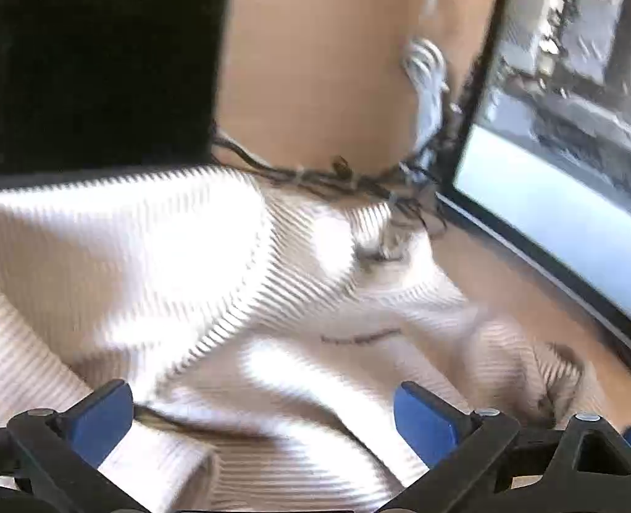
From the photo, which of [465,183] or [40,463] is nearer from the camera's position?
[40,463]

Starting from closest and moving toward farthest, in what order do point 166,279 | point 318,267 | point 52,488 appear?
point 52,488
point 166,279
point 318,267

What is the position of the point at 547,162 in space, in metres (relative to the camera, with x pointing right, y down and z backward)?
(0.252, -0.102, -0.444)

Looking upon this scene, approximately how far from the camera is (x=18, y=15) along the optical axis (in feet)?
0.461

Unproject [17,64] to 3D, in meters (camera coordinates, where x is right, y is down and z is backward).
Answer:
(-0.123, -0.083, -0.151)

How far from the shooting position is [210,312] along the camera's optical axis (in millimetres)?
210

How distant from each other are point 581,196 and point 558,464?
423 millimetres

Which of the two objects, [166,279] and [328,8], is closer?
[166,279]

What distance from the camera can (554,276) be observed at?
1.426 ft

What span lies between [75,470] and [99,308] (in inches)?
5.46

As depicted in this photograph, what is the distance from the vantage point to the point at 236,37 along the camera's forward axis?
0.393 metres

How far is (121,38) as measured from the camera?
17.1 cm

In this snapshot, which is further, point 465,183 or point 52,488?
point 465,183

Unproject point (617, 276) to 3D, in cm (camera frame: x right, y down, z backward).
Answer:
(29.9, 1.7, -38.0)

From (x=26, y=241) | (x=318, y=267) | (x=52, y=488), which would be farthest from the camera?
(x=318, y=267)

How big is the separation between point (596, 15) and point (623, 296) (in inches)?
11.20

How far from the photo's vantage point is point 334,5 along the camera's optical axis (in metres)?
0.431

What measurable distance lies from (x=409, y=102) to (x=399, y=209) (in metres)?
0.146

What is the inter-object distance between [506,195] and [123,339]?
439 mm

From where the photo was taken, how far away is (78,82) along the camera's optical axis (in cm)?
17.0

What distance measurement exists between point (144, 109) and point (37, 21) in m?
0.066

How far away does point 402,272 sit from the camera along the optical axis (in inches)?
12.63

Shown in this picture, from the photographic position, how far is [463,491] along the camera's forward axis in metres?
0.066
